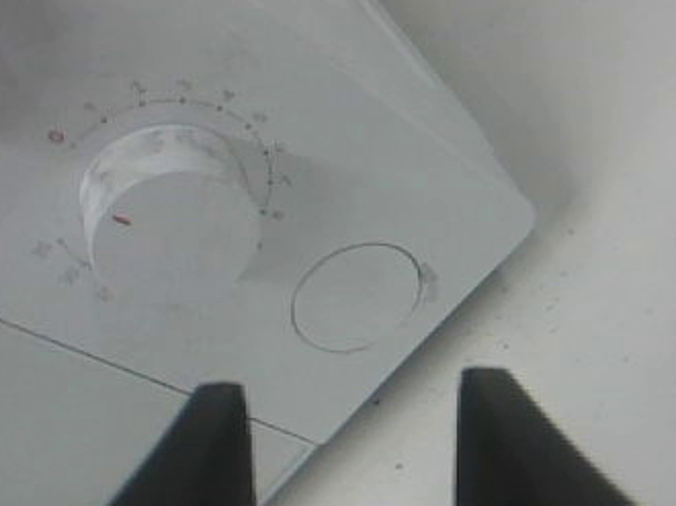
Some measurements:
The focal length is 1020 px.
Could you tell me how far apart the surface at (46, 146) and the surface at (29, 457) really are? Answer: Around 0.089 m
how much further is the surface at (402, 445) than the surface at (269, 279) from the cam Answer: Around 0.050 m
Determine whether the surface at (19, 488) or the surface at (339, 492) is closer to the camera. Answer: The surface at (19, 488)
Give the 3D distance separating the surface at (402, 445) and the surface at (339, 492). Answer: Around 0.025 m
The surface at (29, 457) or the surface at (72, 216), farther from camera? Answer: The surface at (29, 457)
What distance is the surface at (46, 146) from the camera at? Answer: Around 0.207 m
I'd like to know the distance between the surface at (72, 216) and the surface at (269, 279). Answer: Around 0.051 m
